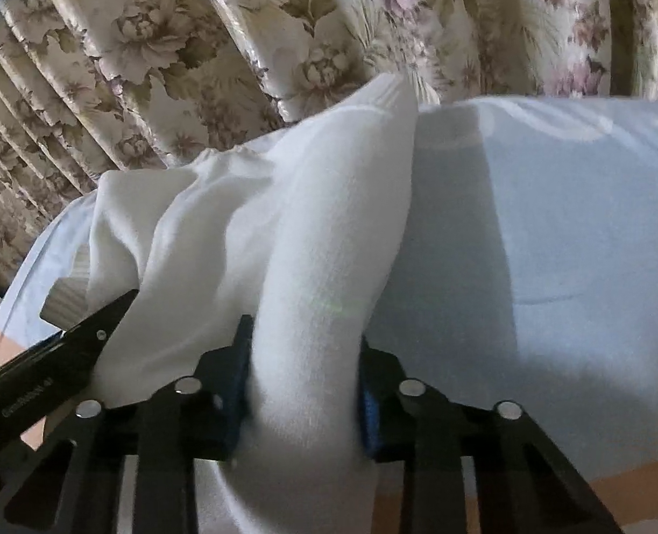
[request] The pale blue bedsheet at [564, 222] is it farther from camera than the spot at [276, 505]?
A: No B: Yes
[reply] B
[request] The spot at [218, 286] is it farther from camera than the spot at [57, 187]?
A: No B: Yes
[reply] A
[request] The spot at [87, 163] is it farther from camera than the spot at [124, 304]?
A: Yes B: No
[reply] A
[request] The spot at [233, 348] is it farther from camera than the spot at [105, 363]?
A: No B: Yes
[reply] A
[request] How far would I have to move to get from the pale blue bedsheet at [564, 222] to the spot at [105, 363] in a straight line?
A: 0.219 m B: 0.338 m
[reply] A
